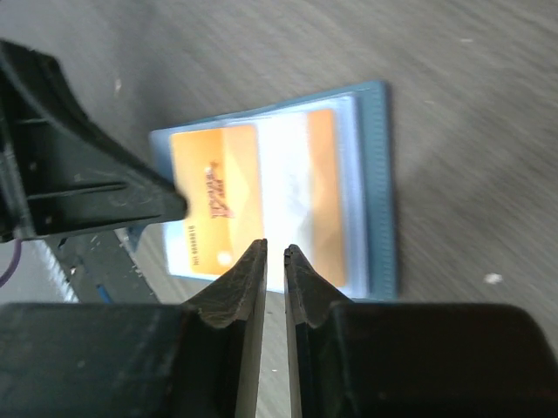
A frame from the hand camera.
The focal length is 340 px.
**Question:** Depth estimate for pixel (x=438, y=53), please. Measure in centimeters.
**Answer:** 13.9 centimeters from the camera.

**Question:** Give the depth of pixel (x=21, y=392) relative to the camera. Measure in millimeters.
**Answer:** The camera is 29 millimeters from pixel (x=21, y=392).

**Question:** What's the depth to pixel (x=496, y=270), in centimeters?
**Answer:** I'd estimate 13.6 centimeters.

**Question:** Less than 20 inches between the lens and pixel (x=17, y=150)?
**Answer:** Yes.

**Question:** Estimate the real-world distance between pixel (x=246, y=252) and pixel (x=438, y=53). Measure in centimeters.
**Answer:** ~11.2 centimeters

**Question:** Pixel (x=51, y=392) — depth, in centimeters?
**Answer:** Looks like 2.9 centimeters.

